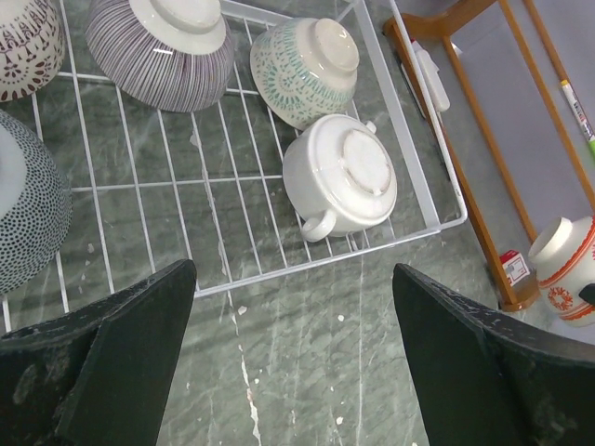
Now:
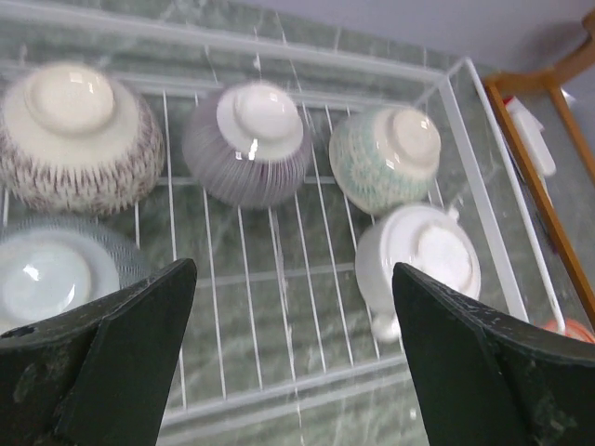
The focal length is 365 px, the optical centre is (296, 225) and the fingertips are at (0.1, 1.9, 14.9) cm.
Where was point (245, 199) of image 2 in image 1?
[166, 97]
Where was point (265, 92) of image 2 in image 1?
out of view
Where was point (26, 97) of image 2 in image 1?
out of view
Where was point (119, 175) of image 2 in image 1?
[9, 45]
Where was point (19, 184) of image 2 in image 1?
out of view
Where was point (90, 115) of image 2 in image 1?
out of view
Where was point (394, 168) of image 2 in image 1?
[317, 76]
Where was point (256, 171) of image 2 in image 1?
[177, 63]
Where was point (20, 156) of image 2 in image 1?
out of view
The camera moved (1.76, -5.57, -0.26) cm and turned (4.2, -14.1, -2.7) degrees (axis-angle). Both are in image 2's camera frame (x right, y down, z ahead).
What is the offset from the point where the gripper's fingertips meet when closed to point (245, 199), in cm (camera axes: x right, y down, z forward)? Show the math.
Match in image 1: (166, 97)
Lens distortion: small
Corrected for the turn = (166, 97) rotated by (-4.2, 14.1, 2.7) degrees = (268, 129)
Shift in y = 129 - 199 = -70 px
Pixels from centre = 129 - 225 = -96 px
Depth = (focal length * move down - pixels from centre * move ahead) / shift = (365 * (-5.57) - (-96) * (-0.26)) / (-70) = (-2033.05 - 24.96) / (-70) = -2058.01 / (-70) = 29.4 cm
Right of the camera = (x - centre x) * depth / focal length = (245 - 296) * 29.4 / 365 = -4.1 cm
Down from the camera = (y - centre y) * depth / focal length = (199 - 225) * 29.4 / 365 = -2.1 cm
Offset = (right, down, depth) - fingertips = (-4.1, -2.1, 29.4) - (0.1, 1.9, 14.9) = (-4.2, -4.0, 14.5) cm
Is that point where the fingertips would close? no
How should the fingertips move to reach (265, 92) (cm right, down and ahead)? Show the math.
Match in image 1: out of view, so can't triangulate
Estimated depth ≈ 27.5 cm
Right of the camera = (x - centre x) * depth / focal length = (265 - 296) * 27.5 / 365 = -2.3 cm
Down from the camera = (y - centre y) * depth / focal length = (92 - 225) * 27.5 / 365 = -10.0 cm
Offset = (right, down, depth) - fingertips = (-2.3, -10.0, 27.5) - (0.1, 1.9, 14.9) = (-2.4, -11.9, 12.6) cm
Is that point where the fingertips would close? no
